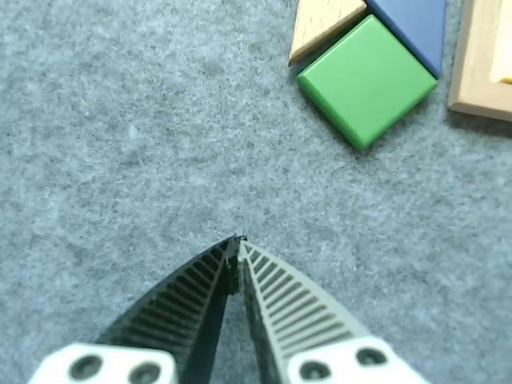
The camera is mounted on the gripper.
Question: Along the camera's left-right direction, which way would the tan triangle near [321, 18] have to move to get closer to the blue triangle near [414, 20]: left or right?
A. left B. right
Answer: B

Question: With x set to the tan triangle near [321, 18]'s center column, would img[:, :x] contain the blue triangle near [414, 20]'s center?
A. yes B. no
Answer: B

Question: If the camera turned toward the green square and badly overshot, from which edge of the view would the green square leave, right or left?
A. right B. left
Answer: B

